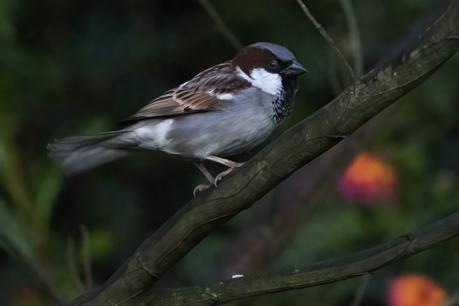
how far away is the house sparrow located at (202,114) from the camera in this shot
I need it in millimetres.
527mm
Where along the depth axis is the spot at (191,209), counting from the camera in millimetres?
435mm
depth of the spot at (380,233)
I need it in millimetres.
640mm
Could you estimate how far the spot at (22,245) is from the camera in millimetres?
581mm
